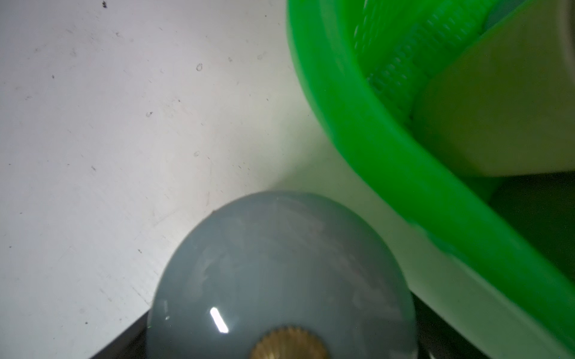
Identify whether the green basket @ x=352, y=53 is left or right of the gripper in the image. right
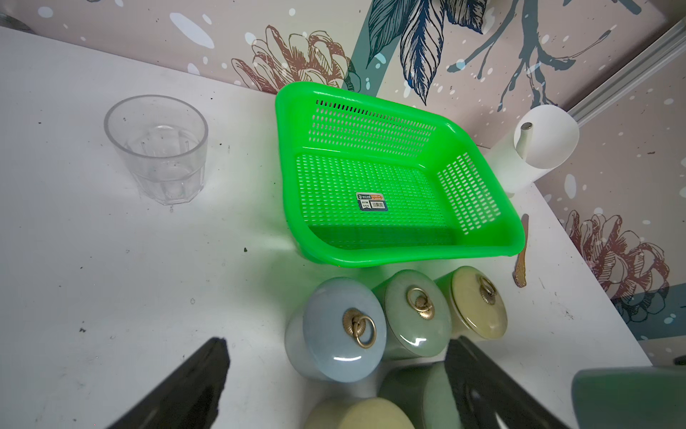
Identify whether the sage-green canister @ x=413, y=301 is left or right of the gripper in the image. right
